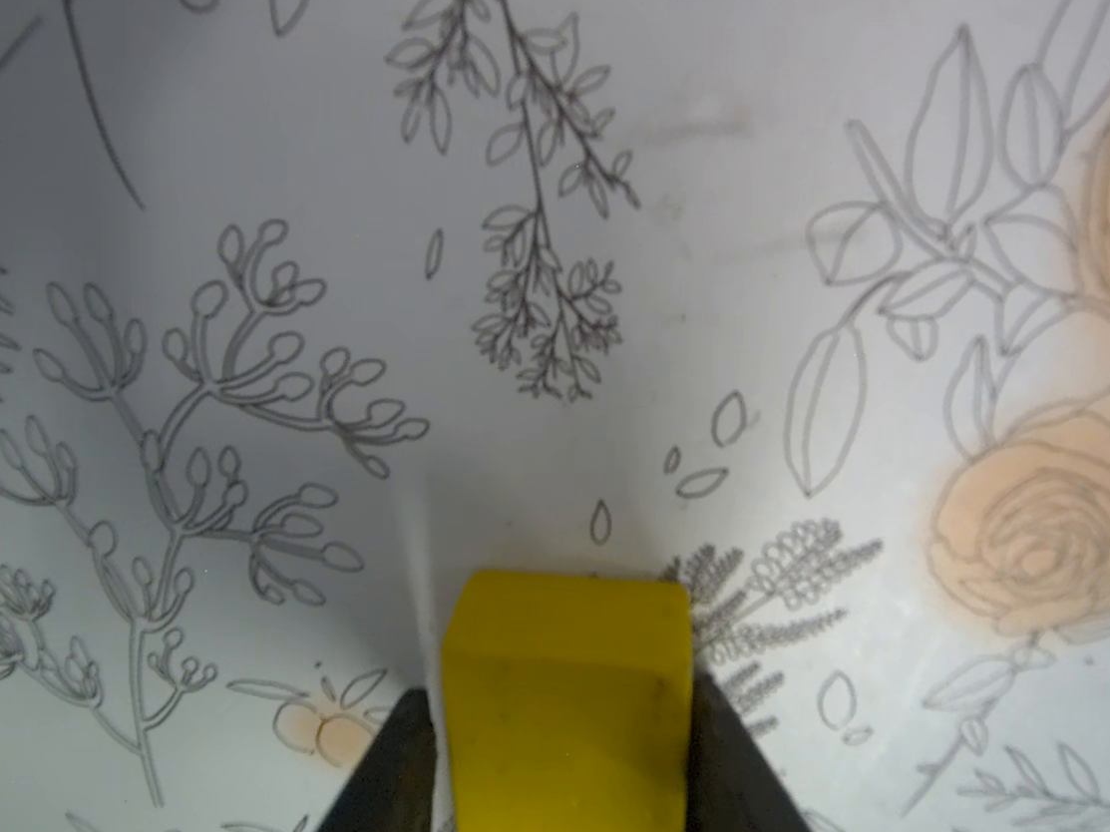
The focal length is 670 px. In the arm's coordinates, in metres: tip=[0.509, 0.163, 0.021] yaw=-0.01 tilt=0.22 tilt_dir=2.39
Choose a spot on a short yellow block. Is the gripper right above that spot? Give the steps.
Short yellow block: at (565, 654)
Going straight down, the gripper lands at: (555, 724)
Error right in the picture ≈ 0.003 m
Error up in the picture ≈ 0.020 m
Picture right, in the arm's axes = (cos(yaw), sin(yaw)) = (cos(-0.01), sin(-0.01)) = (1.000, -0.010)
Picture up, in the arm's axes = (-sin(yaw), cos(yaw)) = (0.010, 1.000)
Move = error right · picture right + error up · picture up = 0.003 · (1.000, -0.010) + 0.020 · (0.010, 1.000) = (0.003, 0.020) m
Target = tip + move = (0.509, 0.163) + (0.003, 0.020) = (0.512, 0.183) m
Length of the move = √(0.003² + 0.020²) = 0.02022 m
Lined up (within 0.02 m)? 0.02022 ≥ 0.02, so no
